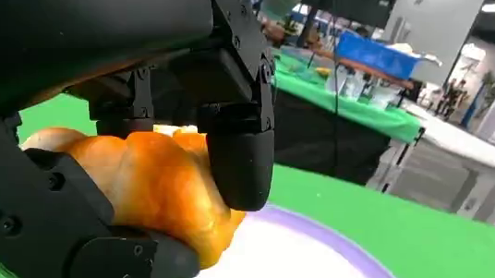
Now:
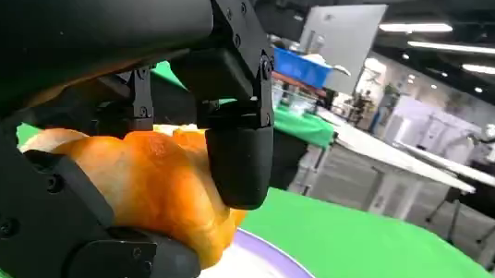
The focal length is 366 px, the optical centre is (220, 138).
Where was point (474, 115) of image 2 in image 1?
out of view
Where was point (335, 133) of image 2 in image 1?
[422, 128]
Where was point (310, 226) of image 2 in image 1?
[390, 225]
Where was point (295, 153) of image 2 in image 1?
[375, 148]
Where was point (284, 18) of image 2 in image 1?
[369, 3]
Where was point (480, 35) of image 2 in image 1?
out of view
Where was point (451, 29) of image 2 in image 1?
out of view
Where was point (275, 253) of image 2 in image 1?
[353, 250]
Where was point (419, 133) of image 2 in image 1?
out of view
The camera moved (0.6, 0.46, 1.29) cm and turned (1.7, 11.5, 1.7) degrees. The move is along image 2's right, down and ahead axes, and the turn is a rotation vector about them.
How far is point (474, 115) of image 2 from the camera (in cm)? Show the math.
Same point in image 1: out of view, so can't triangulate
Depth by eye: about 557.4 cm
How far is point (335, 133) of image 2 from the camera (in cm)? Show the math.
Same point in image 1: (422, 128)
Lens distortion: small
With the camera's turn undone = (422, 128) rotated by (-1.7, -11.5, -1.7) degrees = (334, 135)
Parallax in y = 135 - 133 = 2 px, too small to triangulate
Depth by eye: about 110.5 cm
